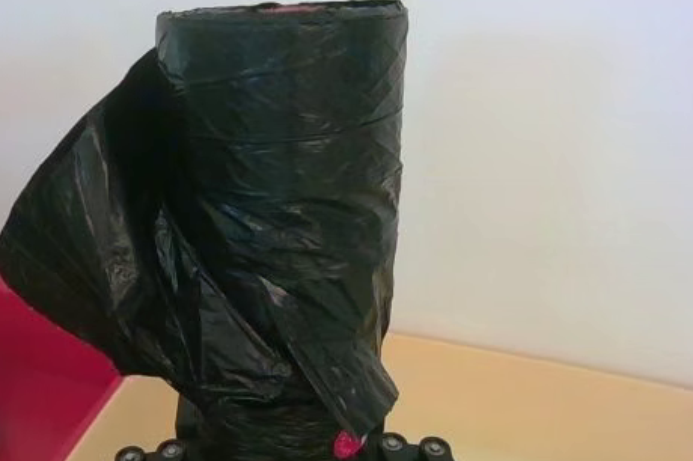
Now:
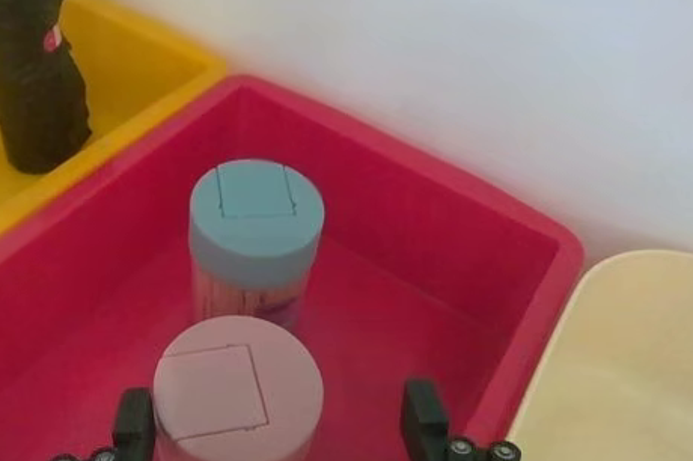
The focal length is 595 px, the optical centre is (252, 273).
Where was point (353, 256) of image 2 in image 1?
[56, 379]
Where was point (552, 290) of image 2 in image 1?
hidden
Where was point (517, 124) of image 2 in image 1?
hidden
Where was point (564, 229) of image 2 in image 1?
hidden
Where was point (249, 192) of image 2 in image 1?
out of view
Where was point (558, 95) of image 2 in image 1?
hidden
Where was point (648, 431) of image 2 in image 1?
hidden
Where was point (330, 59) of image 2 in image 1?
hidden
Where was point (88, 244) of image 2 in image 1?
out of view
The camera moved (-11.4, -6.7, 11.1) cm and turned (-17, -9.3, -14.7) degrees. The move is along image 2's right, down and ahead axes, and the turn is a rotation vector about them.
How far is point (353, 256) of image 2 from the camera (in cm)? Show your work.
In image 1: (56, 379)
Lens distortion: small
Corrected for the turn = (56, 379) rotated by (17, 9.3, 14.7) degrees = (161, 163)
Disparity in x = 161 - 353 = -192 px
Pixels from centre = 161 - 252 = -91 px
Depth = (focal length * move right - pixels from centre * move ahead) / disparity = (595 * (-11.4) - (-91) * 11.1) / (-192) = (-6783 - (-1010.1)) / (-192) = -5772.9 / (-192) = 30.1 cm
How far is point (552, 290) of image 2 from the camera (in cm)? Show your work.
In image 1: hidden, so can't triangulate
Estimated depth ~ 22.0 cm
